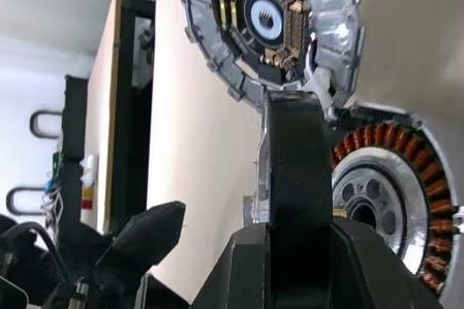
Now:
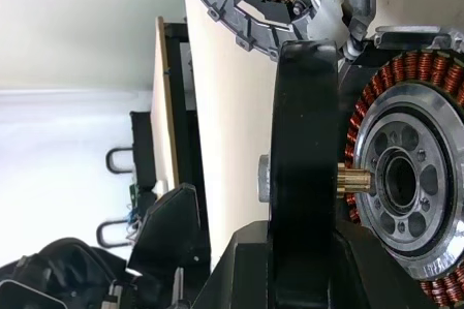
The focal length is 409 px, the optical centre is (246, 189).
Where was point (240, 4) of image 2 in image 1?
[238, 62]
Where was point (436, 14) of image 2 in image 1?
[394, 96]
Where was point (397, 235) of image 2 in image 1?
hidden
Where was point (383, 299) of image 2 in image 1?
on the gripper
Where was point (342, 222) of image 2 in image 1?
on the gripper
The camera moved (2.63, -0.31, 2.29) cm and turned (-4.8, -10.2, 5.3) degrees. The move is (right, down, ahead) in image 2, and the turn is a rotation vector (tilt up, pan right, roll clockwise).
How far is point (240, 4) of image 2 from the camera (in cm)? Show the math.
Match in image 1: (238, 62)
Lens distortion: small
With the camera's turn undone = (238, 62) rotated by (4.8, 10.2, -5.3) degrees = (298, 20)
Parallax in x = 298 - 240 = 58 px
Pixels from centre = 298 - 246 = 52 px
Depth = (focal length * move right - pixels from centre * move ahead) / parallax = (409 * 2.63 - 52 * 2.29) / 58 = (1075.67 - 119.08) / 58 = 956.59 / 58 = 16.5 cm
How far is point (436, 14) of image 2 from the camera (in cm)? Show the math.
Match in image 1: (394, 96)
Lens distortion: small
With the camera's turn undone = (394, 96) rotated by (4.8, 10.2, -5.3) degrees = (476, 31)
Parallax in x = 476 - 436 = 40 px
Pixels from centre = 476 - 246 = 230 px
Depth = (focal length * move right - pixels from centre * move ahead) / parallax = (409 * 2.63 - 230 * 2.29) / 40 = (1075.67 - 526.7) / 40 = 548.97 / 40 = 13.7 cm
